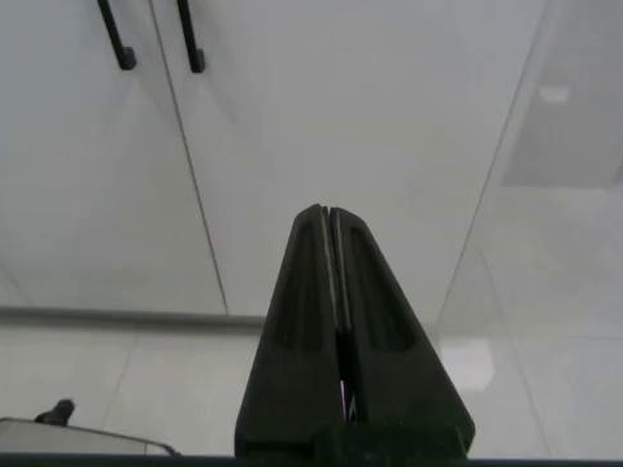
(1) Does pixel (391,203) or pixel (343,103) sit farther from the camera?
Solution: Pixel (391,203).
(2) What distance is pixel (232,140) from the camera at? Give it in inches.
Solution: 21.0in.
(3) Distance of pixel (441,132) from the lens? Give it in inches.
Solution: 20.4in.
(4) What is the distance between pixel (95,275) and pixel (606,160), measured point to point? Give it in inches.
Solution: 49.0in.
